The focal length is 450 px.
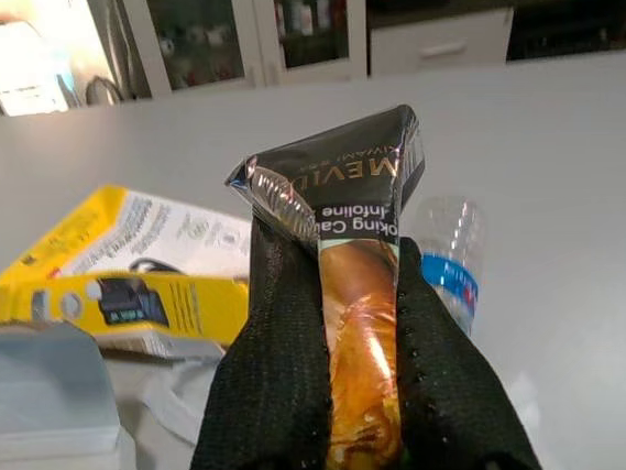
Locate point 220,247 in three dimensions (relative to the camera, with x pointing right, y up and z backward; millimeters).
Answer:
(-58, -8, -277)

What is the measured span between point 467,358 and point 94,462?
7.36 inches

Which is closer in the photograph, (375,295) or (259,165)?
(375,295)

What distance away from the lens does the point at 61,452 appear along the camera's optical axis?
19.2 cm

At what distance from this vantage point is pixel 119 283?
0.230 metres

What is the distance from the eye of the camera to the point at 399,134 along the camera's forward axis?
9.6 centimetres

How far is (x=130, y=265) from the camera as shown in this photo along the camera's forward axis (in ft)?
0.897

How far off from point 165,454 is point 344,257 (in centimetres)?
17.3

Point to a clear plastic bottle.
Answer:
(447,251)

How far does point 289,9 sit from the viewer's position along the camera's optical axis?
1267mm

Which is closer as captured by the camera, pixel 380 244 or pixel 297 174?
pixel 380 244

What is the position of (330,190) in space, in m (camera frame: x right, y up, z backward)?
(0.003, 0.009, -0.087)

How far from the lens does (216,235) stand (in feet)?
0.939

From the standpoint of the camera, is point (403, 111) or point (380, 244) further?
point (403, 111)

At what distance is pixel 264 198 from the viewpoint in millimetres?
102

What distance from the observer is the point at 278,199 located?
96 mm

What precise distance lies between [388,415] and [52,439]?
0.638 ft
